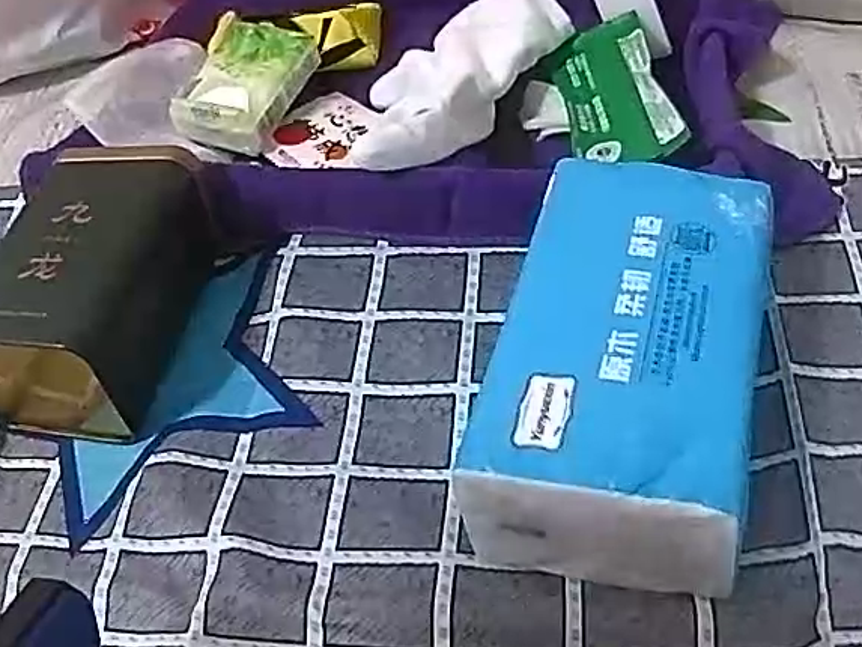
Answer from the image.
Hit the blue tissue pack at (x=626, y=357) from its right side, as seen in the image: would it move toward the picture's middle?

Yes.

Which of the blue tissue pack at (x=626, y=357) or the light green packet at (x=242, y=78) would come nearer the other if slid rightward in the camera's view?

The light green packet.

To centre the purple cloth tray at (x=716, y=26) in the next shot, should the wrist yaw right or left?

Right.

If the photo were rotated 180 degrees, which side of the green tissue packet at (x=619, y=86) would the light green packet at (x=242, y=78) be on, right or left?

Right.

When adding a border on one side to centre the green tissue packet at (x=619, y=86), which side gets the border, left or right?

Right.

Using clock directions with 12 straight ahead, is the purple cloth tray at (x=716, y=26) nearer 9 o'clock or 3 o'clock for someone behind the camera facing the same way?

3 o'clock.

